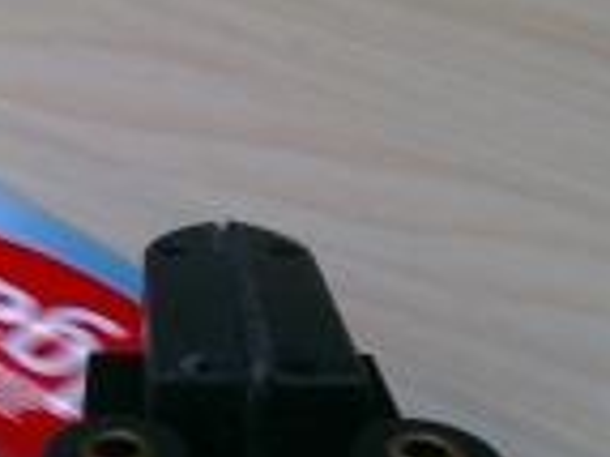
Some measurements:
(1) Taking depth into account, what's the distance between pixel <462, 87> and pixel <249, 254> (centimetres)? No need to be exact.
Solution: ~12 cm
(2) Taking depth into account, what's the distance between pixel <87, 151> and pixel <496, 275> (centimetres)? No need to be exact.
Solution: ~8 cm
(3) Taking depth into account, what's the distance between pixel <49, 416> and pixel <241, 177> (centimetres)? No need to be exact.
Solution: ~9 cm
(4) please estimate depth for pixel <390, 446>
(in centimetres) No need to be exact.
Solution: ~7 cm
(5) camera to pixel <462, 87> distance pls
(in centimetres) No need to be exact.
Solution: ~21 cm
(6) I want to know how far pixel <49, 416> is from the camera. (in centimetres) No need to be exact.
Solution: ~11 cm
